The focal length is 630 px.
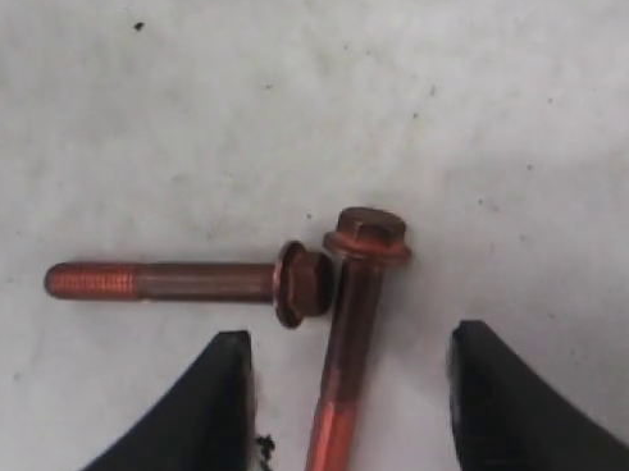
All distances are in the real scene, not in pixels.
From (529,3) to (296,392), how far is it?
0.319ft

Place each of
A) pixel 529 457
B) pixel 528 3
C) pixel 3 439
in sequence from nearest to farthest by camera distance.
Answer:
pixel 529 457 < pixel 528 3 < pixel 3 439

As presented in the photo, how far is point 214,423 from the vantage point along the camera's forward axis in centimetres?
8.9

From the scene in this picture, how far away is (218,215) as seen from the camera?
0.142 metres

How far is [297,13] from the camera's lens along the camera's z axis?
0.128 meters

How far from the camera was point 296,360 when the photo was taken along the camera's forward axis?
14.5 centimetres

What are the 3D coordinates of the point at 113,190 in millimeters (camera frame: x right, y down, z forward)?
(-46, -10, 146)

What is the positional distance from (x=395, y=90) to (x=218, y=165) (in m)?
0.042

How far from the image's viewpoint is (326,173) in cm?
13.4

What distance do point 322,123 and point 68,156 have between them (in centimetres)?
5.9

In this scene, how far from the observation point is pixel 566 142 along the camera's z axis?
0.122 metres

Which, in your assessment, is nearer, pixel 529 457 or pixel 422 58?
pixel 529 457

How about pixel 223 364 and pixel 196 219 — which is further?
pixel 196 219

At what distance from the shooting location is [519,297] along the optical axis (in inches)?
5.07

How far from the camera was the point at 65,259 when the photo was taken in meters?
0.152

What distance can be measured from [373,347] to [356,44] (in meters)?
0.066

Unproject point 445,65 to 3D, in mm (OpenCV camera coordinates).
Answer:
(26, -34, 124)

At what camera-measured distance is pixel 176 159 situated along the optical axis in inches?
5.55

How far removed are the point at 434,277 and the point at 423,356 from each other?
0.71 inches

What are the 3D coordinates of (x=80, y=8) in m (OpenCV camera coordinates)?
(-0.051, -0.050, 0.138)

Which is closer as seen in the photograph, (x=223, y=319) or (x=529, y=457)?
(x=529, y=457)

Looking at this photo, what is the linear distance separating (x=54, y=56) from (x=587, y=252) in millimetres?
122

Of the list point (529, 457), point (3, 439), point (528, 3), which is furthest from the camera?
point (3, 439)
